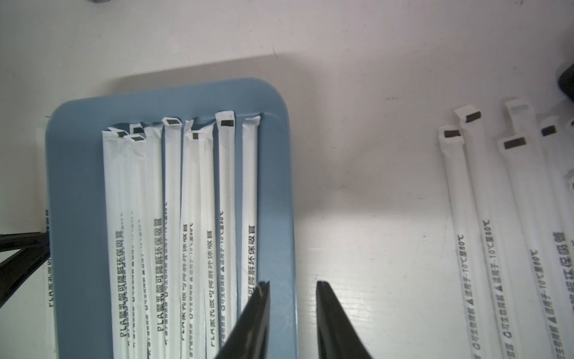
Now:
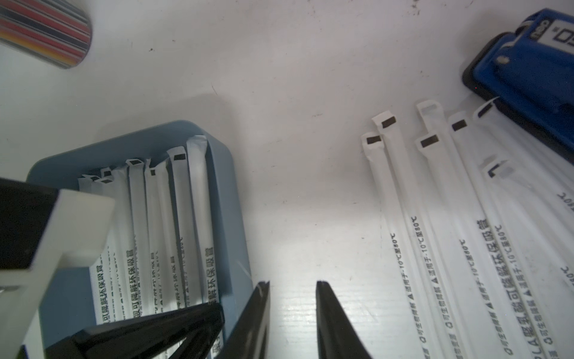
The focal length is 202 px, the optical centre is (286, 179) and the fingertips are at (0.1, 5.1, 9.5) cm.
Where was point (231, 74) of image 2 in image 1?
[297, 38]
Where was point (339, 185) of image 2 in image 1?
[407, 178]
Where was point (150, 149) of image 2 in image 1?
[195, 109]
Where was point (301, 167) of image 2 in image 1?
[366, 153]
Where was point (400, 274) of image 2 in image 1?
[461, 277]
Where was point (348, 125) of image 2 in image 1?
[426, 114]
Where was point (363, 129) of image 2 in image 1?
[443, 121]
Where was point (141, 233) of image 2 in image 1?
[174, 201]
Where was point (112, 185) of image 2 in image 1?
[143, 144]
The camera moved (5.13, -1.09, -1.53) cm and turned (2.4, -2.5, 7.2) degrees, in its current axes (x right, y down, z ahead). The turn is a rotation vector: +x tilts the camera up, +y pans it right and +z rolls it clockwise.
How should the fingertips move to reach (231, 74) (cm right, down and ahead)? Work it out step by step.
In image 1: (297, 38)
Lens distortion: small
Corrected for the turn = (297, 38) rotated by (-2.4, 2.5, -7.2) degrees = (289, 49)
Parallax in x = 289 - 231 = 58 px
Pixels from centre = 289 - 286 = 3 px
Depth = (focal length * move right - pixels from centre * move ahead) / parallax = (202 * 5.13 - 3 * (-1.53)) / 58 = (1036.26 - (-4.59)) / 58 = 1040.85 / 58 = 17.9 cm
Right of the camera: about -4.9 cm
Down from the camera: about -8.7 cm
From the fingertips = (right, down, depth) - fingertips = (-4.9, -8.7, 17.9) - (0.1, 5.1, 9.5) = (-5.0, -13.8, 8.4) cm
Between the fingers? no
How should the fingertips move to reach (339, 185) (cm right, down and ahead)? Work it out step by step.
In image 1: (407, 178)
Lens distortion: small
Corrected for the turn = (407, 178) rotated by (-2.4, 2.5, -7.2) degrees = (419, 170)
Parallax in x = 419 - 339 = 80 px
Pixels from centre = 419 - 286 = 133 px
Depth = (focal length * move right - pixels from centre * move ahead) / parallax = (202 * 5.13 - 133 * (-1.53)) / 80 = (1036.26 - (-203.49)) / 80 = 1239.75 / 80 = 15.5 cm
Right of the camera = (x - centre x) * depth / focal length = (339 - 286) * 15.5 / 202 = 4.1 cm
Down from the camera = (y - centre y) * depth / focal length = (185 - 179) * 15.5 / 202 = 0.5 cm
From the fingertips = (right, down, depth) - fingertips = (4.1, 0.5, 15.5) - (0.1, 5.1, 9.5) = (4.0, -4.6, 6.0) cm
Between the fingers? no
